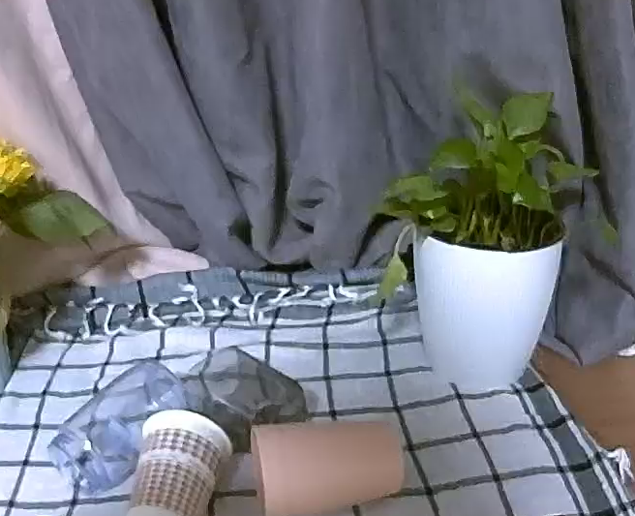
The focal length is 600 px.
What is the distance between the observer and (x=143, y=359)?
62.3 cm

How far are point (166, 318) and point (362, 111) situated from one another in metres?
0.330

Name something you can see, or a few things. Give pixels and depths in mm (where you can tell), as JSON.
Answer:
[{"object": "white plant pot", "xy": [485, 309], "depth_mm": 501}, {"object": "clear bluish cup", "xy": [119, 427]}, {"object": "dark clear cup", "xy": [248, 388]}, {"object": "pink cup", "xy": [327, 469], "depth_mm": 397}, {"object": "patterned paper cup", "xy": [177, 483], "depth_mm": 386}]

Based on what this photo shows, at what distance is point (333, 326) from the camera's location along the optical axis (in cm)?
66.4

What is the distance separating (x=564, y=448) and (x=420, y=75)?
1.313 feet

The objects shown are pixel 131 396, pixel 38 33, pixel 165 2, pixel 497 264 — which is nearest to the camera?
pixel 497 264

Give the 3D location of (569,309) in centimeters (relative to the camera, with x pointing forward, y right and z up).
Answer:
(59.4, 26.9, -4.7)

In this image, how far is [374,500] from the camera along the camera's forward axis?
1.408 ft

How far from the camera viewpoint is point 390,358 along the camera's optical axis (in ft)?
1.976

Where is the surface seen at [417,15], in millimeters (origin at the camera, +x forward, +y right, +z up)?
(571, 102, 252)

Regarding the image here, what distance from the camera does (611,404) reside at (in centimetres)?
51.9

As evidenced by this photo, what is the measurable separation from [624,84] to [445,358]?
1.004 feet

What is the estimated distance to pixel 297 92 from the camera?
57.2 centimetres

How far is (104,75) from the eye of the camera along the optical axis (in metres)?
0.589

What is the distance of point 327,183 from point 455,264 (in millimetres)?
177

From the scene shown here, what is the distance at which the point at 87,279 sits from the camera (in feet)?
2.313

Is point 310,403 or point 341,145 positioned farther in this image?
point 341,145

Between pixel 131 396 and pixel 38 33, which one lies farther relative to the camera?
pixel 38 33
